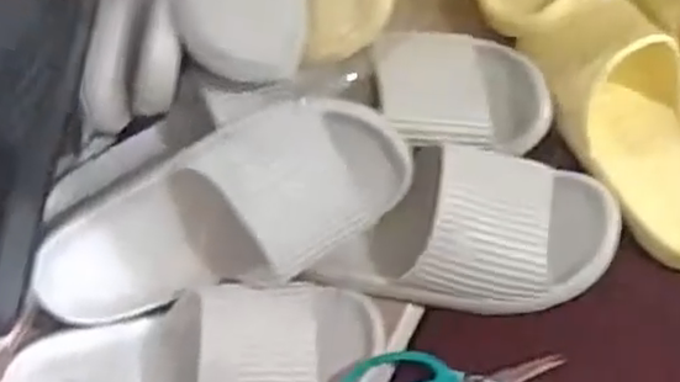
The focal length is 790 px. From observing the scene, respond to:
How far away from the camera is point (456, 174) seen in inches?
21.21

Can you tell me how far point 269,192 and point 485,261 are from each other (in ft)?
0.513

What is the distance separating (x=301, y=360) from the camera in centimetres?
52.9

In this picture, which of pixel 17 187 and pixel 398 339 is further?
pixel 398 339

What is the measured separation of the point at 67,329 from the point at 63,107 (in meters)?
0.157

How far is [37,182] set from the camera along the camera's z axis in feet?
1.681

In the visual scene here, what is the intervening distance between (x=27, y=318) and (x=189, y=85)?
0.683 ft

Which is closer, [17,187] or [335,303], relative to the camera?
[17,187]

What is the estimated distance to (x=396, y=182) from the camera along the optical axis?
1.824 ft

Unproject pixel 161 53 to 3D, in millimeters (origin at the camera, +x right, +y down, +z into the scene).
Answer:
(-119, -92, 540)

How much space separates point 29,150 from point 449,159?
270mm

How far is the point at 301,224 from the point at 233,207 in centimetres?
4.4

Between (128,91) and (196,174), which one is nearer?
(196,174)

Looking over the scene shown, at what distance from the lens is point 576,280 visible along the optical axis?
555 mm

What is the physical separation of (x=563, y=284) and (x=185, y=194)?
0.882ft

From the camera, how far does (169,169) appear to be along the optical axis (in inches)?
20.87

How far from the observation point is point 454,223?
1.744ft

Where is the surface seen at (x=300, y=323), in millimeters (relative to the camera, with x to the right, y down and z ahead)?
(-26, 90, 537)

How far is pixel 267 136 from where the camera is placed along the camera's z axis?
518 mm

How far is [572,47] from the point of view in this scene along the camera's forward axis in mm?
615

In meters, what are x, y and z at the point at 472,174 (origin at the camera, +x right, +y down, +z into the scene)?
(0.092, -0.012, 0.544)
